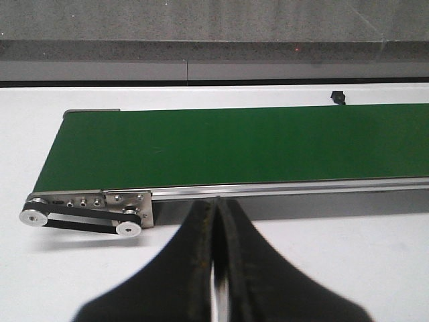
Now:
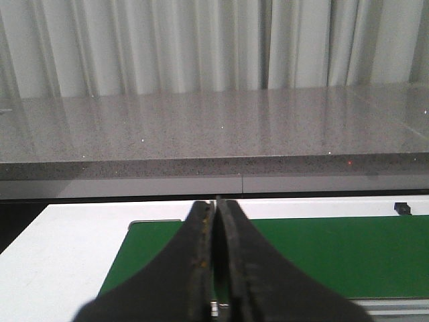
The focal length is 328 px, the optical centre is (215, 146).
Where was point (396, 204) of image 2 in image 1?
[333, 92]
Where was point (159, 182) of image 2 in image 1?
[95, 67]
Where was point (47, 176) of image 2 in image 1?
out of view
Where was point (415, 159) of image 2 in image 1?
[358, 48]
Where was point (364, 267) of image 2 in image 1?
[296, 153]
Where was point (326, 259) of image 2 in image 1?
[263, 147]
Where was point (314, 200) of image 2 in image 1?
[258, 89]
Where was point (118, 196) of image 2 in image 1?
[50, 81]
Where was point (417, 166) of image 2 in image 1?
[359, 55]
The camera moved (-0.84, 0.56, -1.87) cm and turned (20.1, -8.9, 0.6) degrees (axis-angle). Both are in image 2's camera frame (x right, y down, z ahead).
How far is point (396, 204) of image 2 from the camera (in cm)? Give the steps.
In image 1: (333, 92)
Lens distortion: small
Corrected for the turn = (333, 92) rotated by (-20.1, 8.9, -0.6) degrees = (395, 207)
Disparity in y = 207 - 204 = 3 px, too small to triangulate
Depth: about 61.7 cm
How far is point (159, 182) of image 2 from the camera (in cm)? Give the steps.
In image 1: (95, 67)
Lens distortion: small
Corrected for the turn = (95, 67) rotated by (-20.1, 8.9, -0.6) degrees = (152, 186)
Disparity in x = 152 - 159 = -7 px, too small to triangulate
Depth: about 68.7 cm
